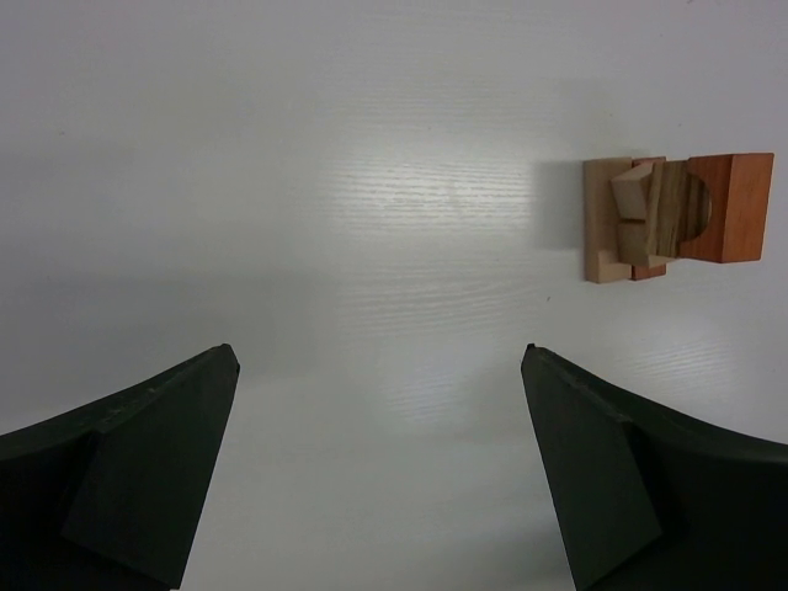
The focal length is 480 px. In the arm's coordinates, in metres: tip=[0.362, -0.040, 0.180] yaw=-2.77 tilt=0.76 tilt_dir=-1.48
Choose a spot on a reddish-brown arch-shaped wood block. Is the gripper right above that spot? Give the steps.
Reddish-brown arch-shaped wood block: pixel (736, 179)
Where the gripper would land: (319, 287)
Error right in the picture ≈ 0.215 m
Error up in the picture ≈ 0.063 m
Picture right, in the arm's axes = (cos(yaw), sin(yaw)) = (cos(-2.77), sin(-2.77)) = (-0.932, -0.363)
Picture up, in the arm's axes = (-sin(yaw), cos(yaw)) = (0.363, -0.932)
Move = error right × picture right + error up × picture up = 0.215 × (-0.932, -0.363) + 0.063 × (0.363, -0.932) = (-0.178, -0.137) m
Target = tip + move = (0.362, -0.040) + (-0.178, -0.137) = (0.184, -0.177) m
Distance to move = √((-0.178)² + (-0.137)²) = 0.225 m
Lined up (within 0.02 m)? 0.225 ≥ 0.02, so no
